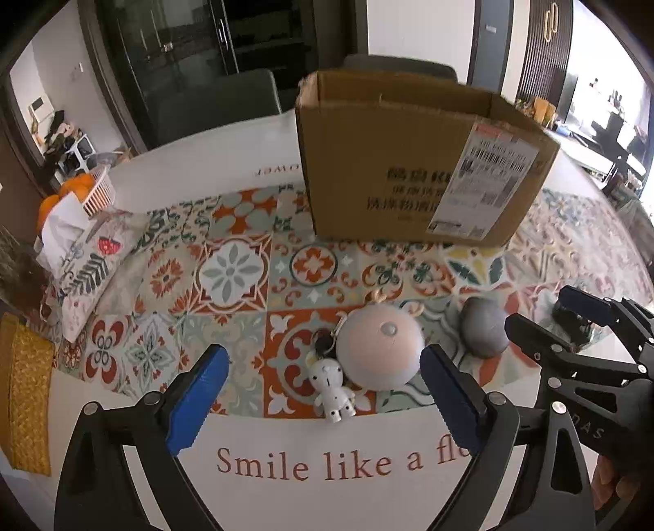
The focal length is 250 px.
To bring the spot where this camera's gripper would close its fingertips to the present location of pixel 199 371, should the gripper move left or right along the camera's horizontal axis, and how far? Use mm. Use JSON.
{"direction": "left", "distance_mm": 49}

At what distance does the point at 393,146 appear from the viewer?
0.17 meters

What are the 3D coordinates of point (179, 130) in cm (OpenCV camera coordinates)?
(-40.3, -41.1, 52.4)

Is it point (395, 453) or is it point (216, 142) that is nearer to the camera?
point (395, 453)

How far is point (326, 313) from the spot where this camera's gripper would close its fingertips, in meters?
0.10

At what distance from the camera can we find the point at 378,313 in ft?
0.63

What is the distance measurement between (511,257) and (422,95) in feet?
0.73

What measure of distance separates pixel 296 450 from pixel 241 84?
71.6cm

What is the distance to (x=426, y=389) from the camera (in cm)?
18.4

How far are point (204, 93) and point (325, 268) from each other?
2.011ft

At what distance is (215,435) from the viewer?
17.4cm

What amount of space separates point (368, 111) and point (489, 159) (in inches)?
4.11

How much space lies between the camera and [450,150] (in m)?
0.16

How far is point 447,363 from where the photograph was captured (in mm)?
90

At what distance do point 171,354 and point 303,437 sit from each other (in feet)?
0.51

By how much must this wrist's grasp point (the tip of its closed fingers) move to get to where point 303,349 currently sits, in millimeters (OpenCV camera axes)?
(-17, 28, 82)

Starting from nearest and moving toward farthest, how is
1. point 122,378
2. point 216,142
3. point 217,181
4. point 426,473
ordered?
point 426,473 → point 122,378 → point 217,181 → point 216,142

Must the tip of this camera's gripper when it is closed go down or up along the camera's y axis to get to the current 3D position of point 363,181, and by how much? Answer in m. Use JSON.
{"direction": "up", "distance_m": 0.114}

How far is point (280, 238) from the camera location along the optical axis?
28.1cm

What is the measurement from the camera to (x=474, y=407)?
0.208 feet

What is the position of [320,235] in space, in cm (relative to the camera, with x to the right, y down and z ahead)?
(-0.4, -4.4, 26.1)

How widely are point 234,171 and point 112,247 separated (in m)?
0.23

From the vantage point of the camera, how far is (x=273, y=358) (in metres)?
0.21

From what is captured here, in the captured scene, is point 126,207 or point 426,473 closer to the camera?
point 426,473

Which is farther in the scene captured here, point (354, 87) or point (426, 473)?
point (354, 87)

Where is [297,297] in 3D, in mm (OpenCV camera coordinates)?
(-26, 19, 240)

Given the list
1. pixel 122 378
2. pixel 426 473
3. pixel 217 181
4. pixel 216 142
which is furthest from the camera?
pixel 216 142
